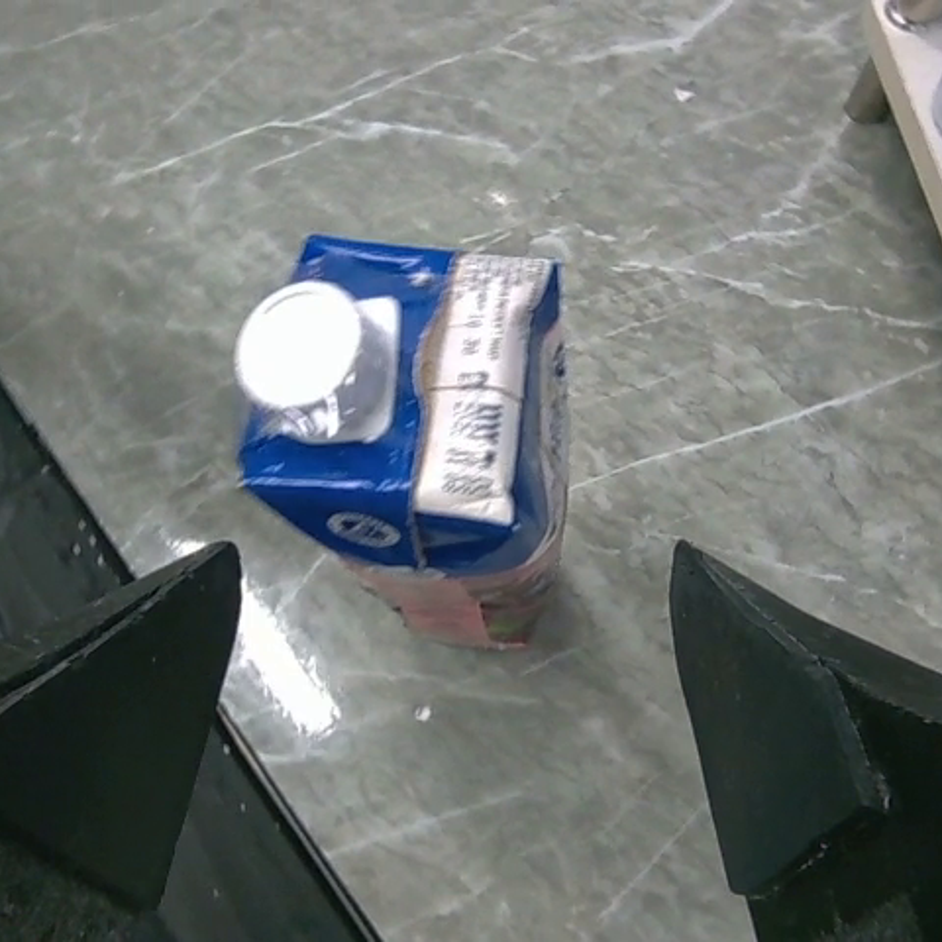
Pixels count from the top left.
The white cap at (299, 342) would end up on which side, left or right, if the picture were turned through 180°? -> right
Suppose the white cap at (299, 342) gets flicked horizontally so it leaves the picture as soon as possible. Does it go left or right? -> left
